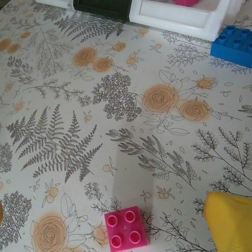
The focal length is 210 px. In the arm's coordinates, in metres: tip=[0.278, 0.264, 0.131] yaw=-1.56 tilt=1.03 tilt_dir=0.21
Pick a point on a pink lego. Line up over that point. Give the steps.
Pink lego: pixel (125, 229)
Spot straight below the gripper: (138, 225)
Error right in the picture ≈ -0.011 m
Error up in the picture ≈ -0.002 m
Picture right, in the arm's axes = (cos(yaw), sin(yaw)) = (cos(-1.56), sin(-1.56)) = (0.011, -1.000)
Picture up, in the arm's axes = (-sin(yaw), cos(yaw)) = (1.000, 0.011)
Move = error right · picture right + error up · picture up = -0.011 · (0.011, -1.000) + (-0.002) · (1.000, 0.011) = (-0.002, 0.011) m
Goal = tip + move = (0.278, 0.264) + (-0.002, 0.011) = (0.276, 0.275) m
Length of the move = √((-0.002)² + 0.011²) = 0.011 m
Lined up already (within 0.02 m)? 0.011 < 0.02, so yes
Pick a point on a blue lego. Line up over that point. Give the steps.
Blue lego: pixel (240, 44)
Spot straight below the gripper: (138, 225)
Error right in the picture ≈ 0.132 m
Error up in the picture ≈ 0.170 m
Picture right, in the arm's axes = (cos(yaw), sin(yaw)) = (cos(-1.56), sin(-1.56)) = (0.011, -1.000)
Picture up, in the arm's axes = (-sin(yaw), cos(yaw)) = (1.000, 0.011)
Move = error right · picture right + error up · picture up = 0.132 · (0.011, -1.000) + 0.170 · (1.000, 0.011) = (0.171, -0.130) m
Goal = tip + move = (0.278, 0.264) + (0.171, -0.130) = (0.449, 0.134) m
Length of the move = √(0.171² + (-0.130)²) = 0.215 m
Lined up already (within 0.02 m)? 0.215 ≥ 0.02, so no
